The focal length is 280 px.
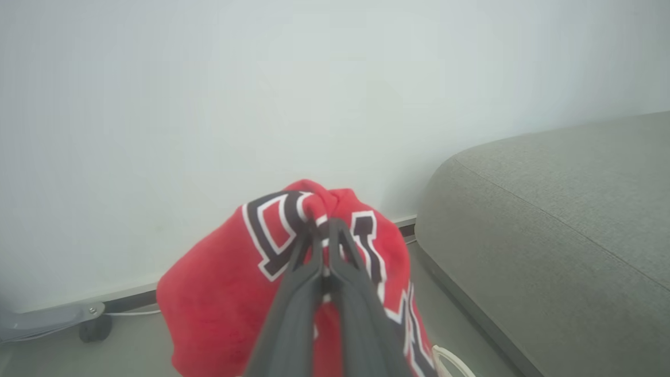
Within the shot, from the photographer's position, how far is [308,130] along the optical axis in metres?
0.603

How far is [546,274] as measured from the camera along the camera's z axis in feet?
1.296

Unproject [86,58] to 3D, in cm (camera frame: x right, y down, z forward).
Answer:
(-37.9, -20.0, 41.5)

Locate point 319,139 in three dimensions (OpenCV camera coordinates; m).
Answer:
(-0.033, -0.108, 0.624)

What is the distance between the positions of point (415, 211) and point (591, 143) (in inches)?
17.16

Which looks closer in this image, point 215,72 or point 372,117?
point 215,72

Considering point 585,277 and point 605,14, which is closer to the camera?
point 585,277

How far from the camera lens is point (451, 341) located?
0.582 meters

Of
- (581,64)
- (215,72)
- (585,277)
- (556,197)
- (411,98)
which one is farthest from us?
(581,64)

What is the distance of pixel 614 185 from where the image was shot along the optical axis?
417 mm

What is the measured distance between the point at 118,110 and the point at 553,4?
0.939 metres

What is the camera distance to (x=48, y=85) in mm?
411

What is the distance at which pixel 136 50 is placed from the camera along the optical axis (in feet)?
1.424

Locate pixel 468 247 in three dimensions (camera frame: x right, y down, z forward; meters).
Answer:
(0.257, 0.114, 0.532)

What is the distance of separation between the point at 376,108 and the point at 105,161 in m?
0.543

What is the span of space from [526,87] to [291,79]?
63.3cm

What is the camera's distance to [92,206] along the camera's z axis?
0.519 metres

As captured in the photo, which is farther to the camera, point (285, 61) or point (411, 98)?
point (411, 98)

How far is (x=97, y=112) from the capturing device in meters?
0.454

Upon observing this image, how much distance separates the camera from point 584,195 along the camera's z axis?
412 mm

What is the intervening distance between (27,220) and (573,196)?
942 millimetres

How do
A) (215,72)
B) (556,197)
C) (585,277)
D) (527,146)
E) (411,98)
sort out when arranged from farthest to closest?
(411,98) > (527,146) > (215,72) > (556,197) > (585,277)

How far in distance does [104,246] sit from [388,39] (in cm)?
72.7
